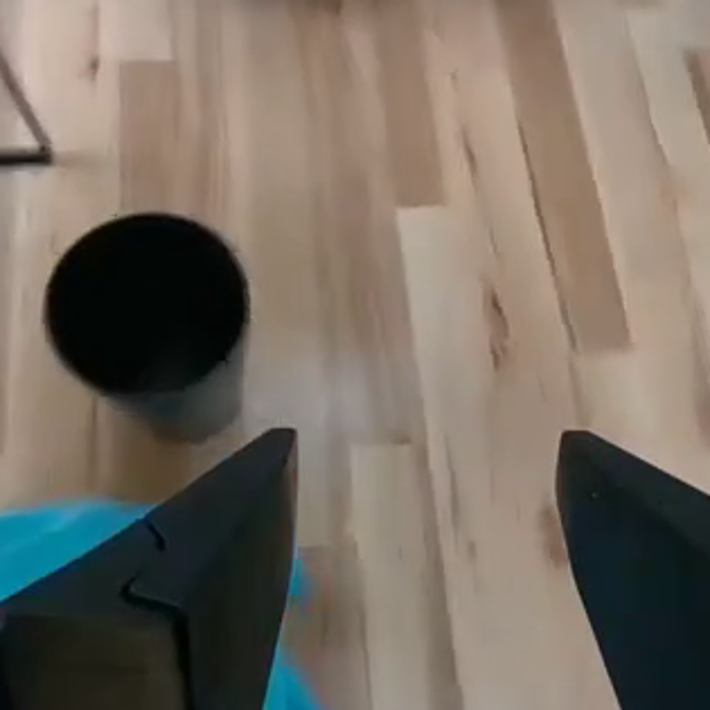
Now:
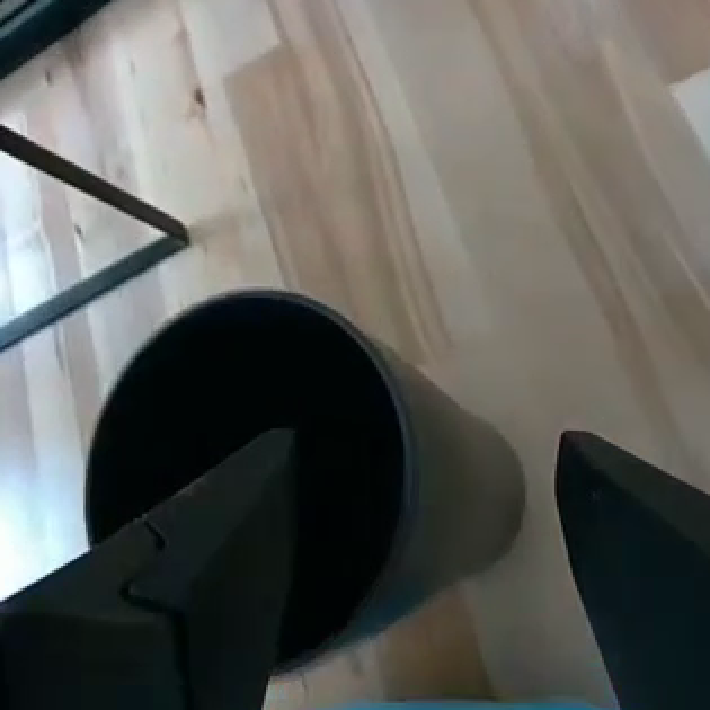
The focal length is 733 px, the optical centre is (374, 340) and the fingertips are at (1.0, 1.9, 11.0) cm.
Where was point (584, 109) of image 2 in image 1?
[350, 204]
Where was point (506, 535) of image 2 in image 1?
[229, 417]
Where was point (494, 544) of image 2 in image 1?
[215, 426]
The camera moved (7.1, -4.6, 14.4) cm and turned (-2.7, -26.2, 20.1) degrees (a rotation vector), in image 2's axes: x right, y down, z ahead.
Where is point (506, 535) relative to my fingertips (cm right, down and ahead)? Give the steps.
Same point in image 1: (229, 417)
Lens distortion: small
With the camera's turn undone = (229, 417) rotated by (2.7, 26.2, -20.1) degrees = (594, 370)
Parallax in y = 370 - 535 = -165 px
Pixels from centre = 370 - 340 = 30 px
Depth = (focal length * move down - pixels from centre * move ahead) / parallax = (733 * (-4.6) - 30 * 14.4) / (-165) = (-3371.8 - 432) / (-165) = -3803.8 / (-165) = 23.1 cm
Right of the camera = (x - centre x) * depth / focal length = (506 - 374) * 23.1 / 733 = 4.2 cm
Down from the camera = (y - centre y) * depth / focal length = (535 - 340) * 23.1 / 733 = 6.1 cm
From the fingertips = (right, down, depth) - fingertips = (4.2, 6.1, 23.1) - (1.0, 1.9, 11.0) = (3.2, 4.2, 12.1) cm
Between the fingers? no
